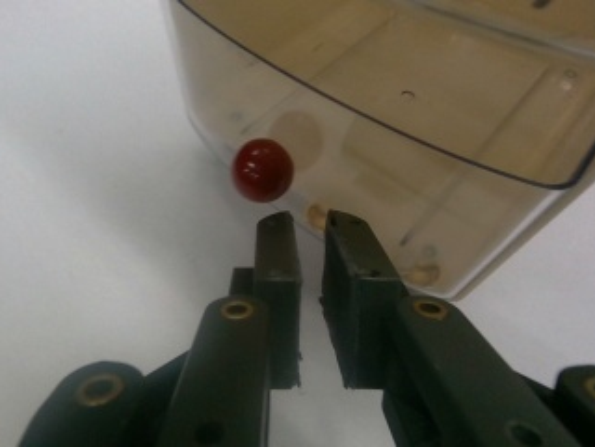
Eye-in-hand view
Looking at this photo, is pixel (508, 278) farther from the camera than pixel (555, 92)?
No

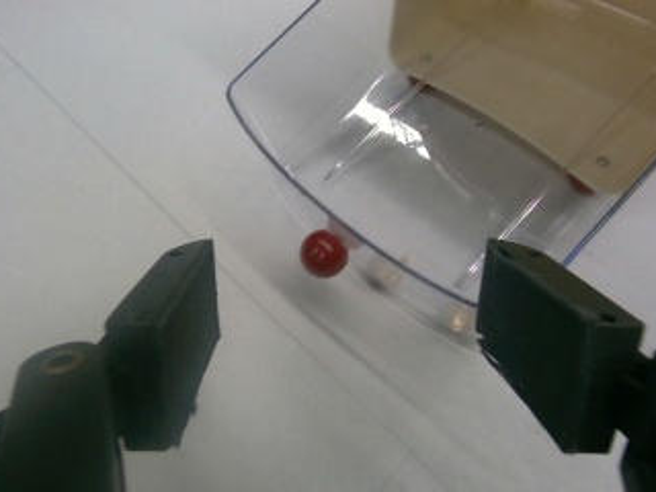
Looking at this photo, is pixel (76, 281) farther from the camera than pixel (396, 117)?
No

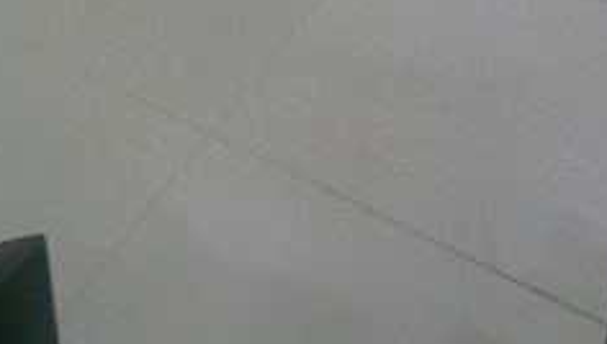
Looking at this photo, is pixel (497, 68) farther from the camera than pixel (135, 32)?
No

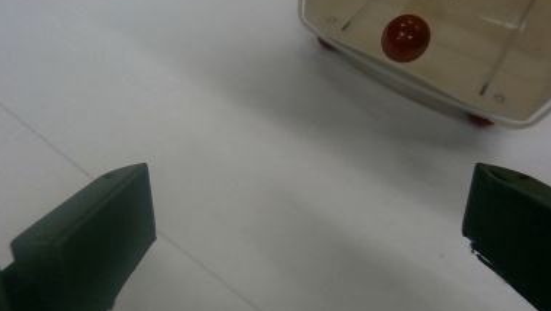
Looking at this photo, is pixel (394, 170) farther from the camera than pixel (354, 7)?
No

